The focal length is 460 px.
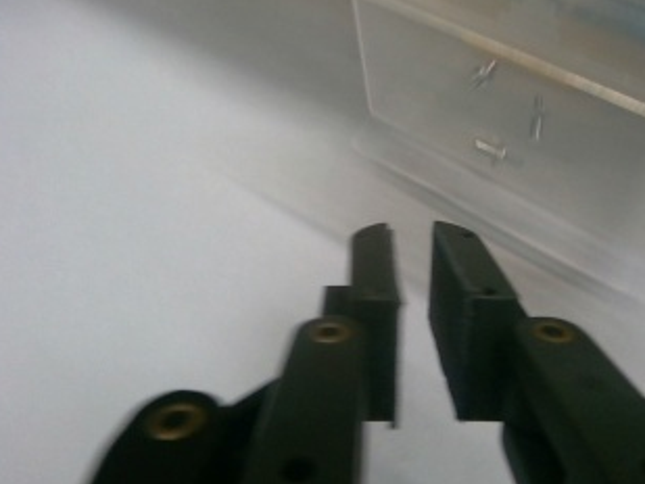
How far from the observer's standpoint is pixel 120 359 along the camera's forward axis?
176 mm

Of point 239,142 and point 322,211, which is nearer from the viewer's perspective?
point 322,211

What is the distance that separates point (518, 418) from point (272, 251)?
129mm

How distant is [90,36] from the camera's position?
26.0cm

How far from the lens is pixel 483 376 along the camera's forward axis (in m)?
0.07

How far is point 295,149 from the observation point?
204mm

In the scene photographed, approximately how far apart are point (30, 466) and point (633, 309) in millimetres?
216

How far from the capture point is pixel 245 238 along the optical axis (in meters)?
0.19

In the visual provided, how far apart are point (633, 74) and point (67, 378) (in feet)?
0.86

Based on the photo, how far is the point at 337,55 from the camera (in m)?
0.22

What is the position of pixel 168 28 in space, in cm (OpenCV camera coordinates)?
(-8.3, -11.6, 25.3)

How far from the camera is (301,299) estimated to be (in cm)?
17.4

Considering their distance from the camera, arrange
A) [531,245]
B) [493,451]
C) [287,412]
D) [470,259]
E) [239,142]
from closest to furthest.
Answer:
1. [287,412]
2. [470,259]
3. [493,451]
4. [531,245]
5. [239,142]

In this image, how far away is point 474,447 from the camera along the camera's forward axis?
14.1 cm

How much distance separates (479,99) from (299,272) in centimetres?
11.2

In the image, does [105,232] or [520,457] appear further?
[105,232]

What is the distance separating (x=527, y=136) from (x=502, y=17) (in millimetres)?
72

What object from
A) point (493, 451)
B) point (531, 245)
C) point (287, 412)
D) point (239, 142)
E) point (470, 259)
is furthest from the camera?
point (239, 142)

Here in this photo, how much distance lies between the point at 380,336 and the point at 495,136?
0.14 m

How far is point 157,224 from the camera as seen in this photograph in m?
0.20

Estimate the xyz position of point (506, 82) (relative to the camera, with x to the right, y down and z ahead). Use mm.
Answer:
(84, -73, 199)

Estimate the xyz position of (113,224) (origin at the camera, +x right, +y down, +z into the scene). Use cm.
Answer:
(-8.9, -0.8, 20.4)
